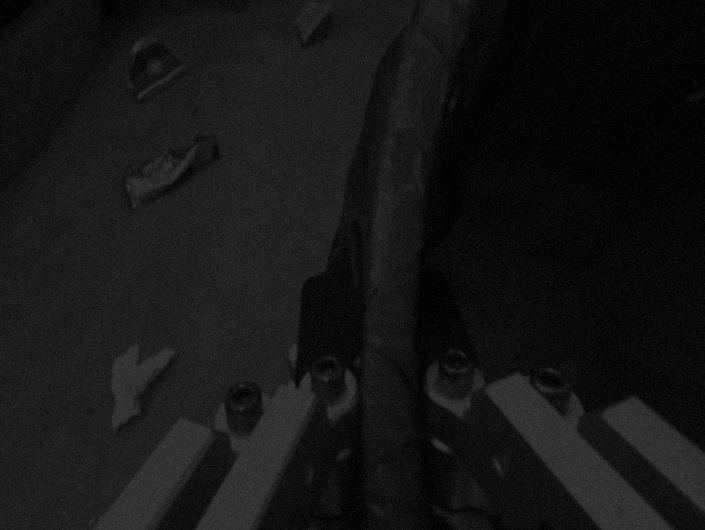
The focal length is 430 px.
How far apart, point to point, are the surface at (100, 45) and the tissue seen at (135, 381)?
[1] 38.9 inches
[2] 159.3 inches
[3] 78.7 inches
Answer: 1
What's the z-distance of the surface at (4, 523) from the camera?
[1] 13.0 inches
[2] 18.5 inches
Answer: 2
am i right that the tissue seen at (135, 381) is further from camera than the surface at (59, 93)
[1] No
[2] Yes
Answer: 1
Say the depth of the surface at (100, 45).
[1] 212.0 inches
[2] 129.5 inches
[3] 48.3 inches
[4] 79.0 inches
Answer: 3
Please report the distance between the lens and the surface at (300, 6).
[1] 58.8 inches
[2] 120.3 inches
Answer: 1
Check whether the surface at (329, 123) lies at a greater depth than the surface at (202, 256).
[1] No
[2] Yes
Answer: 2
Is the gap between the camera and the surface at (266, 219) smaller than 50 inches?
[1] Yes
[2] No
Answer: 1
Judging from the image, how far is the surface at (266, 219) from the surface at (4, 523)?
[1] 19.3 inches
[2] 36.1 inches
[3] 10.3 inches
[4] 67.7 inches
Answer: 1
